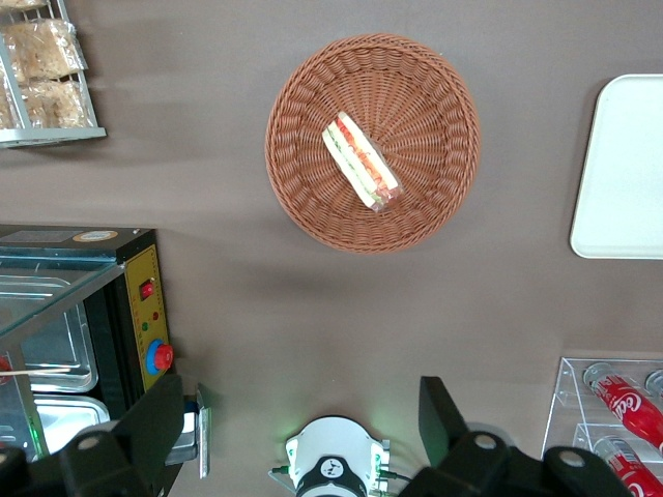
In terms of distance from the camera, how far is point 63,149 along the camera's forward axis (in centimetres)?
63.6

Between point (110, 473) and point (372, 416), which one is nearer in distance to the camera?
point (110, 473)

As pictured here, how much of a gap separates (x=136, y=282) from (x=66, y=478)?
57.2 cm

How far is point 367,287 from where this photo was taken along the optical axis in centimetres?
67.9

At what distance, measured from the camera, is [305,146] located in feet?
1.967

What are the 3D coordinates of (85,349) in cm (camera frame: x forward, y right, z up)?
(58.5, -36.5, -14.0)

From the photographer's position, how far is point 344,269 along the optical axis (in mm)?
672

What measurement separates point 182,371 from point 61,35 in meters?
0.570

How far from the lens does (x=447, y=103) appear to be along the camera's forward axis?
547 mm

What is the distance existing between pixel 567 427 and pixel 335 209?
596 millimetres

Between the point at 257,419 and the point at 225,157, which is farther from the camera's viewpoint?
the point at 257,419

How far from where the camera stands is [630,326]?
0.673 m

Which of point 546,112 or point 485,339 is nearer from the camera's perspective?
point 546,112

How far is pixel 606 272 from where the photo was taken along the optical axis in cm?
64.5

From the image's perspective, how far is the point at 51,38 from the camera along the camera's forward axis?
0.553m

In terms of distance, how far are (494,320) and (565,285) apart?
125 mm

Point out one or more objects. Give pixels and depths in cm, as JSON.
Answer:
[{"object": "basket", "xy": [312, 93], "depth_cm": 56.6}, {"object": "sandwich", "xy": [359, 159], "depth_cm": 52.1}, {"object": "tray", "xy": [627, 167], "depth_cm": 58.8}]

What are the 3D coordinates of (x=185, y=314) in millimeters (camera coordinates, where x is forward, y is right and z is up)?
(718, -266, -108)
